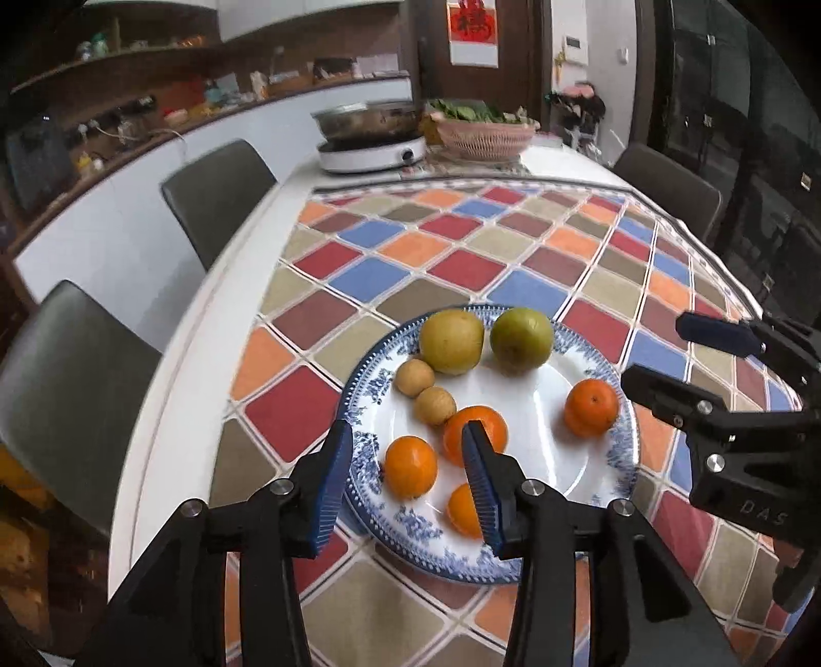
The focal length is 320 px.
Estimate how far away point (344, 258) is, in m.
0.372
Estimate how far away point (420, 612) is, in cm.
13.5
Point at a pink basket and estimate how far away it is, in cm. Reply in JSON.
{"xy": [468, 140], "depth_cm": 53.9}
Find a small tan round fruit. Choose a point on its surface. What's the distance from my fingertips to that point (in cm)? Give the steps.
Where the fingertips would meet: pixel (406, 430), depth ≈ 13.1 cm
Small tan round fruit: pixel (434, 406), depth ≈ 20.3 cm
Ahead = object depth - fingertip depth = 20.3 - 13.1 = 7.2 cm
Right of the fingertips ≈ 1.8 cm
Down from the fingertips ≈ 0.3 cm
Total distance = √(ahead² + right² + down²) = √(7.2² + 1.8² + 0.3²) = 7.4 cm
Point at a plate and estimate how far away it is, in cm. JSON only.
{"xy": [594, 471], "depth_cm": 17.5}
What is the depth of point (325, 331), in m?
0.290
